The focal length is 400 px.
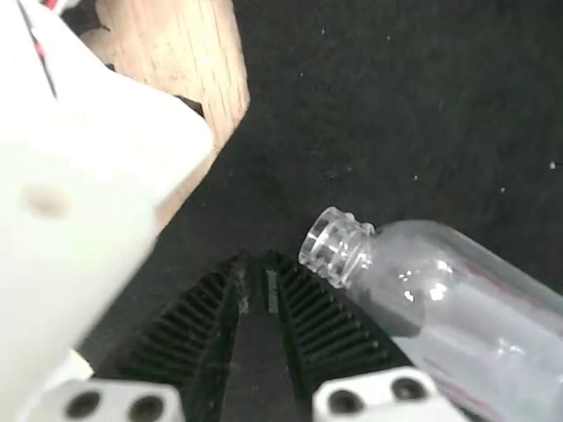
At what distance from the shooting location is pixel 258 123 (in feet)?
0.421

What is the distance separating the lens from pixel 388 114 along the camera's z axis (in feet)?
0.410

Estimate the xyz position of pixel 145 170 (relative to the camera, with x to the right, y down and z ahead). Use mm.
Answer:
(-41, -11, 124)

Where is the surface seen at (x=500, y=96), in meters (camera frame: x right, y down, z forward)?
(0.067, -0.033, 0.120)

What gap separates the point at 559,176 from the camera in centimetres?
12.9

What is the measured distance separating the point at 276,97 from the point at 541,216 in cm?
9.8

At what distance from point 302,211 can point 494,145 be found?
0.065m

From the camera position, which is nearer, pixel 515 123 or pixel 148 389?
pixel 148 389

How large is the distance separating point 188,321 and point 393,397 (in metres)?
0.051

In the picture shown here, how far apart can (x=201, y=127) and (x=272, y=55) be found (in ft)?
0.098

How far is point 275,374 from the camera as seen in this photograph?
166mm

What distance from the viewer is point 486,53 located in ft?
0.377

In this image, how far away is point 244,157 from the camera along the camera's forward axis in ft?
0.438

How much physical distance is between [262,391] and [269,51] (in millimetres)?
136

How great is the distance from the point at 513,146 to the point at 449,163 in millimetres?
19

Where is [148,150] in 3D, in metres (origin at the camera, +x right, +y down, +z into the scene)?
(-0.039, -0.017, 0.122)

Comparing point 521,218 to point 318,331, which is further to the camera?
point 521,218

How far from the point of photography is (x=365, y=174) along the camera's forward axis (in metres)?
0.134

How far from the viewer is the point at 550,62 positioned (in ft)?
0.376

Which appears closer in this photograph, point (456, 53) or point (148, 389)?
point (148, 389)

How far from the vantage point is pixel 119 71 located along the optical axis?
122mm
